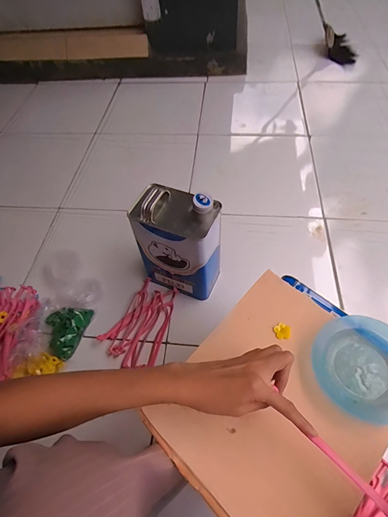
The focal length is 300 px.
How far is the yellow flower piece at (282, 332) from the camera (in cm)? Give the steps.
Edge pixels: (272, 330), (291, 330)
Real span ~ 2.6 cm
Apparent span = 291 - 272 = 19 px
Depth = focal length * real span / apparent span = 300 * 2.6 / 19 = 41.1 cm
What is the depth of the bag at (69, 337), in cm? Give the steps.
Edge pixels: (66, 307), (66, 361)
Real span ~ 12.2 cm
Apparent span = 361 - 307 = 54 px
Depth = focal length * real span / apparent span = 300 * 12.2 / 54 = 67.8 cm
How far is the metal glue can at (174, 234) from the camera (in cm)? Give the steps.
Edge pixels: (180, 190), (180, 292)
Real span ~ 22.6 cm
Apparent span = 292 - 190 = 102 px
Depth = focal length * real span / apparent span = 300 * 22.6 / 102 = 66.5 cm
